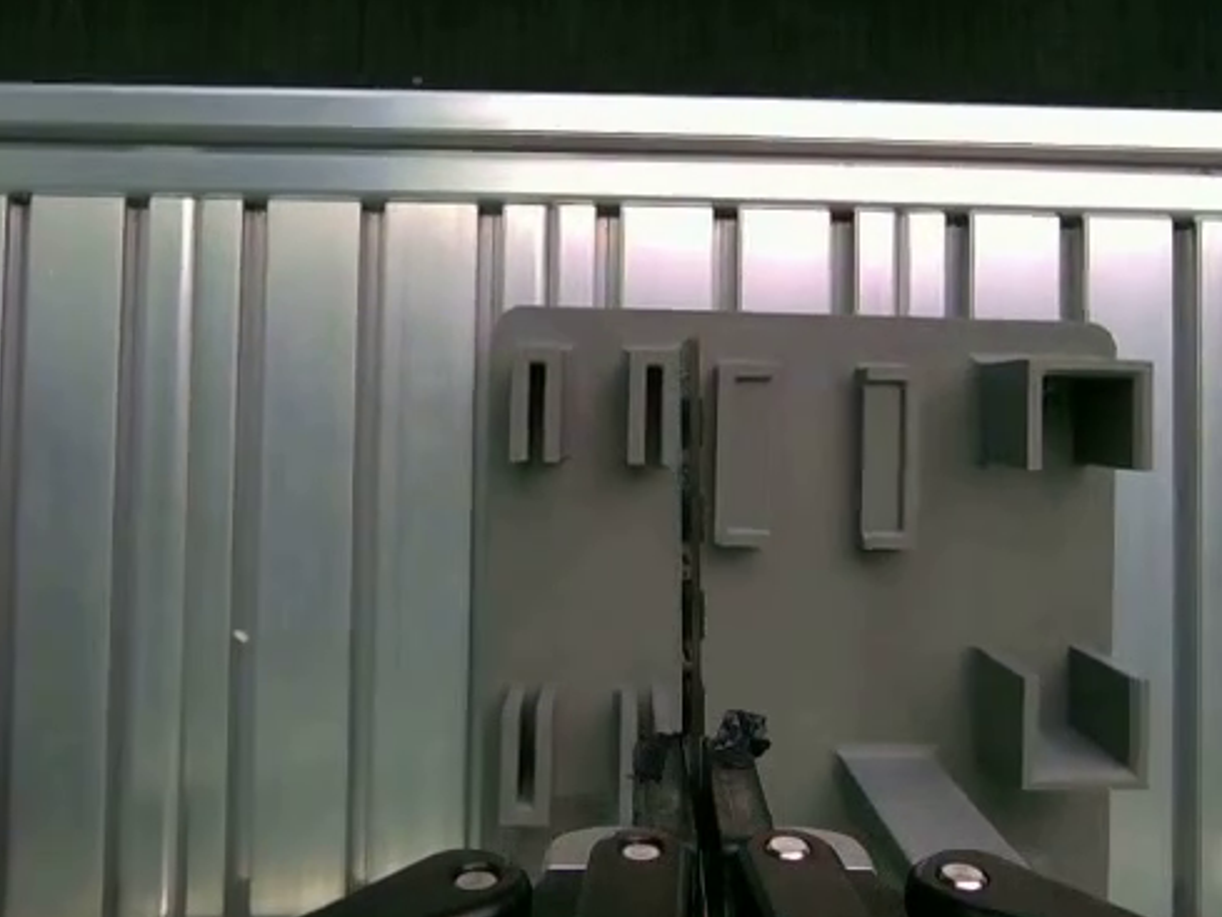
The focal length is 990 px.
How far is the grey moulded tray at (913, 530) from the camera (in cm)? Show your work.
Physical size ≈ 21.0 cm
Edges: (475, 588), (1109, 606)
Apparent size = √((1109 - 475)² + (606 - 588)²) = 634 px
Depth = focal length × physical size / apparent size = 990 × 21.0 / 634 = 32.8 cm
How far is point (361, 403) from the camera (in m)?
0.329
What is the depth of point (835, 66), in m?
1.156
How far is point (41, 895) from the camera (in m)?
0.321
